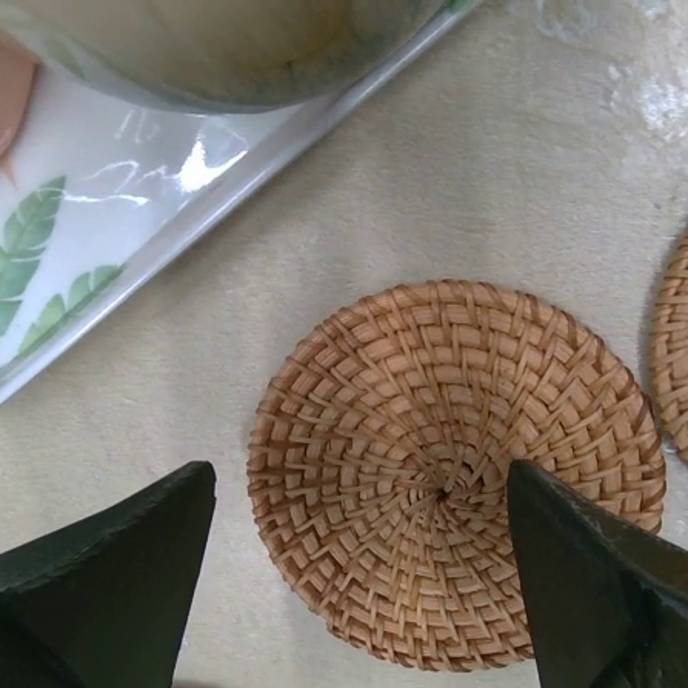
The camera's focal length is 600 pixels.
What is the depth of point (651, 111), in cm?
13.5
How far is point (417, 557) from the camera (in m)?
0.16
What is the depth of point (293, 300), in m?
0.15
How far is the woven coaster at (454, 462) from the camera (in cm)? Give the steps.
Real span ≈ 10.5 cm
Edges: (309, 607), (585, 328)
Span in pixels = sqrt((585 - 309)^2 + (607 - 328)^2) = 392 px
Distance = focal length * real span / span in pixels = 600 * 10.5 / 392 = 16.1 cm
